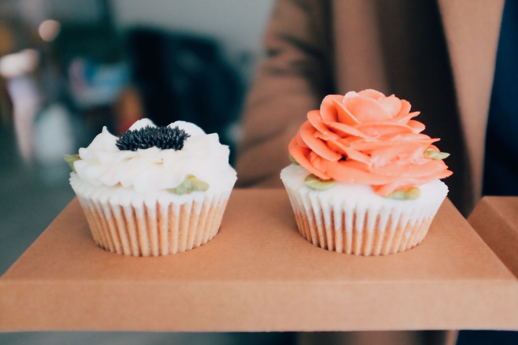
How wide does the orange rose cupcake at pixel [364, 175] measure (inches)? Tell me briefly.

The physical width of the orange rose cupcake at pixel [364, 175] comes out to 2.8 inches.

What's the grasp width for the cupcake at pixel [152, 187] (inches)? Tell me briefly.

The cupcake at pixel [152, 187] is roughly 2.7 inches across.

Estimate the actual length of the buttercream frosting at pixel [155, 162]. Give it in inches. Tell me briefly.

The estimated length of the buttercream frosting at pixel [155, 162] is 2.6 inches.

